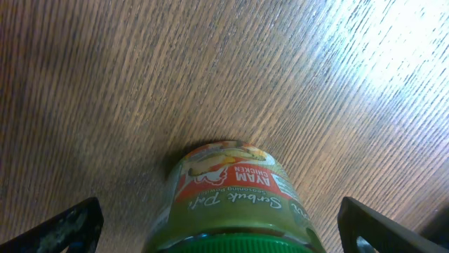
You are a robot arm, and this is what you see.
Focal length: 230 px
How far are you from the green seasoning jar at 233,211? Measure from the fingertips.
31 millimetres

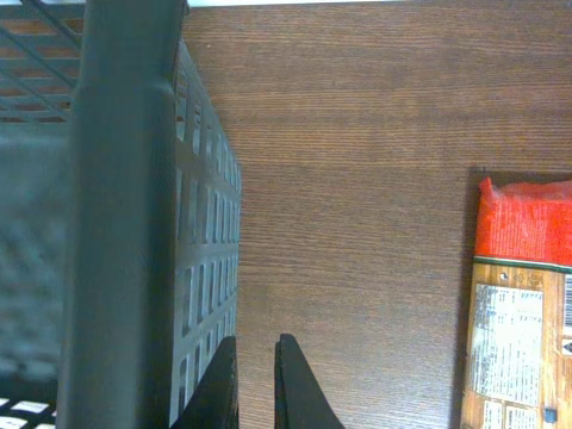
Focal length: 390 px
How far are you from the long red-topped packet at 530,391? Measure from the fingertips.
273 millimetres

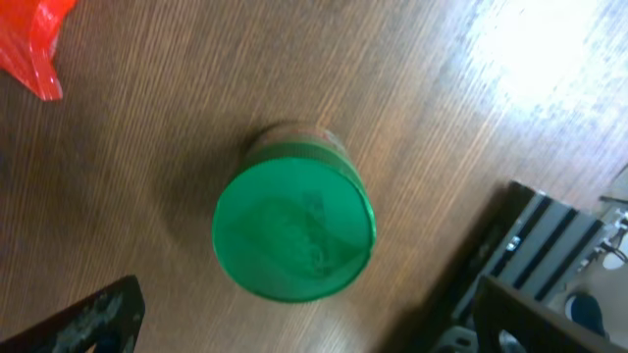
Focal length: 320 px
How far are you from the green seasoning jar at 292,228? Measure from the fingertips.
34 millimetres

